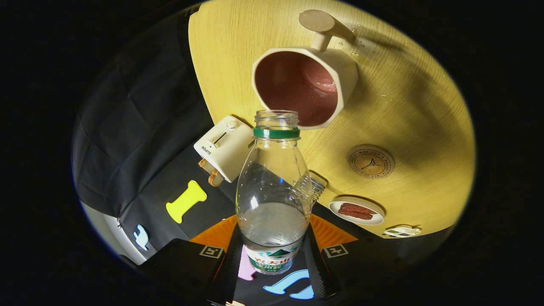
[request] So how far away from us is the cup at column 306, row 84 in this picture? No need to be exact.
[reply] 161 mm
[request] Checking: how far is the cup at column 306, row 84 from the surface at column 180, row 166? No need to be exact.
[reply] 903 mm
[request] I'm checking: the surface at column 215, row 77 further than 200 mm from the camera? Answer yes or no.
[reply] yes
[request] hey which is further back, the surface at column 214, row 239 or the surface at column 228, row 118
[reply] the surface at column 228, row 118
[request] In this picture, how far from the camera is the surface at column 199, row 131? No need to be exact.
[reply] 873 mm
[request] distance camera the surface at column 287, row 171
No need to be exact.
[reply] 88 mm
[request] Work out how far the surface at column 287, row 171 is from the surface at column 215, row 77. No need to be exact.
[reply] 381 mm
